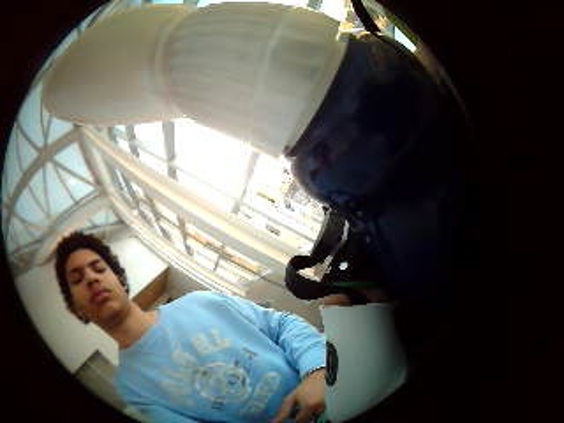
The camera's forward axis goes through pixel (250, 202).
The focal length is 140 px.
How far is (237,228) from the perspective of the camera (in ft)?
5.061

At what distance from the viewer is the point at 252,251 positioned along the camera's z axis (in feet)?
4.717

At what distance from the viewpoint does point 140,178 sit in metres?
1.510

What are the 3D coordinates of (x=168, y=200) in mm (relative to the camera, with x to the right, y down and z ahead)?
(-979, -27, 1482)

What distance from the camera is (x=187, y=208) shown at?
1.447 m

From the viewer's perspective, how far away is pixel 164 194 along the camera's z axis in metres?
1.462

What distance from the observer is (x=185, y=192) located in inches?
62.28

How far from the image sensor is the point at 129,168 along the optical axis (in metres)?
1.529

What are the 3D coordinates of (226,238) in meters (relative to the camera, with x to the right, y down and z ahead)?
(-0.261, 0.404, 1.466)

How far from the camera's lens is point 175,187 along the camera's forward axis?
1590 mm

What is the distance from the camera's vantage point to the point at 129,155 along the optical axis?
1.690 metres

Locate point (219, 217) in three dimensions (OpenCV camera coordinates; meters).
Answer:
(-0.359, 0.180, 1.567)
